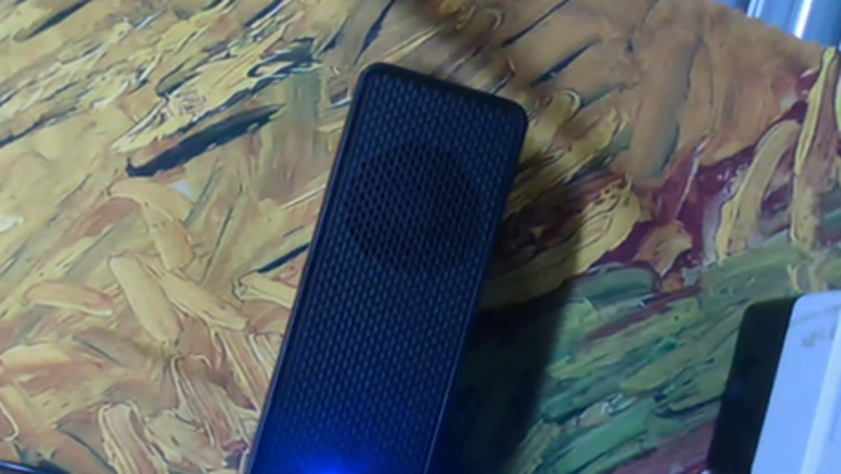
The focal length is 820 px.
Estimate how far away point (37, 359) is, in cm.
32.0
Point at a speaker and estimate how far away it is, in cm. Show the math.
Location: (426, 163)
Opposite edges: (299, 293), (464, 341)
Span in pixels = √((464 - 299)² + (341 - 293)²) = 172 px
True span ≈ 5.6 cm
Distance = focal length · true span / span in pixels = 820 · 5.6 / 172 = 26.7 cm
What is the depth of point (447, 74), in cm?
32.3
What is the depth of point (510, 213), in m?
0.322
